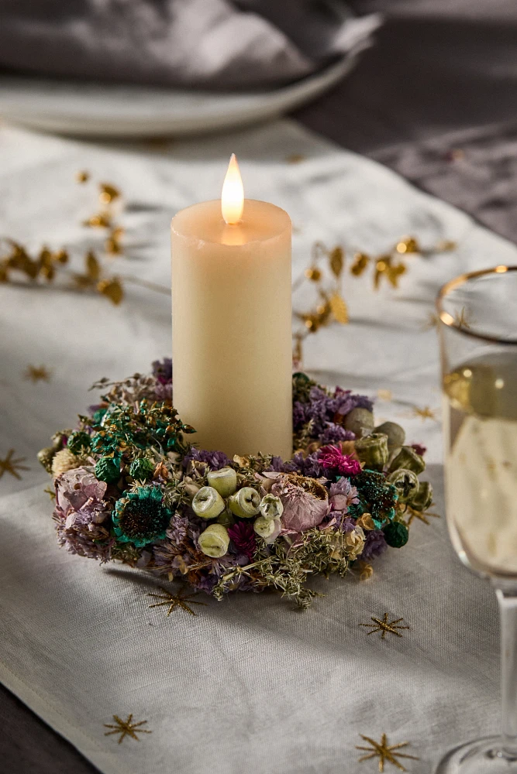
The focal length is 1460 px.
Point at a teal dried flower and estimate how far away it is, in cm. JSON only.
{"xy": [141, 516], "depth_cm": 72.3}
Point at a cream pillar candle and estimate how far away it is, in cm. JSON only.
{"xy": [234, 322], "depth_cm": 74.1}
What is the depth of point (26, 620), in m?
0.75
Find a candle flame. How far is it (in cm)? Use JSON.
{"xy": [232, 193], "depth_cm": 73.9}
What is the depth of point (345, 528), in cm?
73.1
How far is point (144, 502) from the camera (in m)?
0.72
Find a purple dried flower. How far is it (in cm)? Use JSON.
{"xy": [83, 515], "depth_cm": 73.0}
